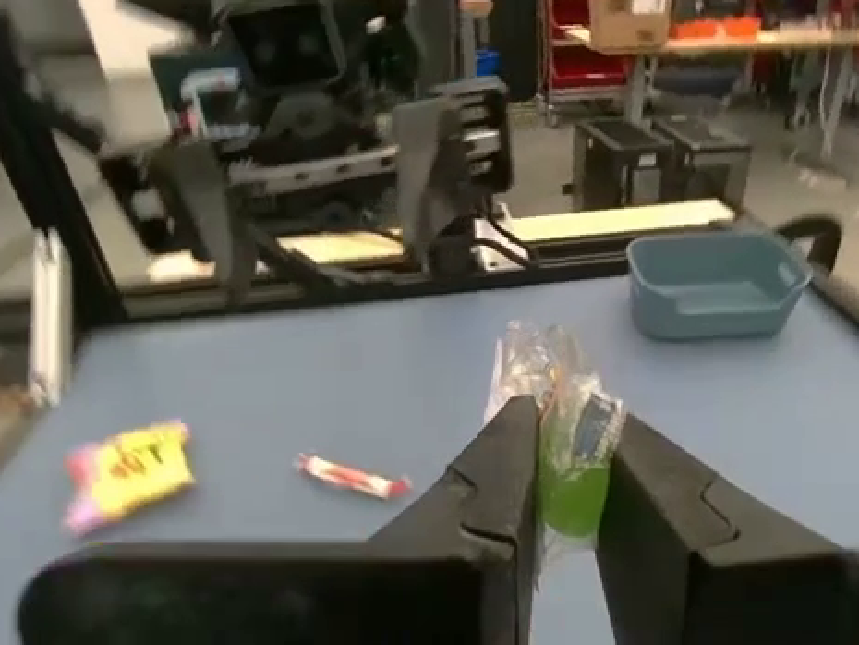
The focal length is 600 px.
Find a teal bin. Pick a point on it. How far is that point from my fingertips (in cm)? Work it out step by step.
Where the fingertips would meet: at (567, 416), depth ≈ 10.9 cm
Teal bin: at (717, 281), depth ≈ 61.8 cm
Ahead = object depth - fingertip depth = 61.8 - 10.9 = 50.9 cm
Right of the fingertips ≈ 20.4 cm
Down from the fingertips ≈ -5.2 cm
Distance = sqrt(ahead^2 + right^2 + down^2) = sqrt(50.9^2 + 20.4^2 + (-5.2)^2) = 55.1 cm
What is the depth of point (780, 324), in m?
0.55
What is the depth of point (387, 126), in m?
0.28
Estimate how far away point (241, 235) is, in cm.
24.9
